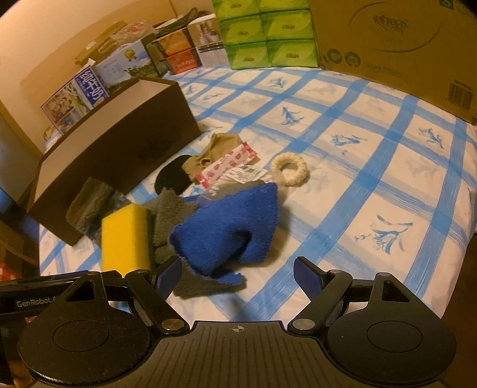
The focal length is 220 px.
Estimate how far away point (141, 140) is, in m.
0.335
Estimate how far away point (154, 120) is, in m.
0.332
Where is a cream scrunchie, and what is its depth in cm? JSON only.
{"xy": [294, 179], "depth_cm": 27.0}
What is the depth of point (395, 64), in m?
0.296
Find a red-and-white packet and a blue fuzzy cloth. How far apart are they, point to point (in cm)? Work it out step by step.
Red-and-white packet: pixel (241, 155), depth ≈ 31.7 cm
Blue fuzzy cloth: pixel (235, 228), depth ≈ 20.3 cm
Difference across the image ≈ 9.3 cm
Depth difference = 31.7 - 20.3 = 11.4 cm
Distance = √(difference across the image² + depth difference²) = √(9.3² + 11.4²) = 14.7 cm
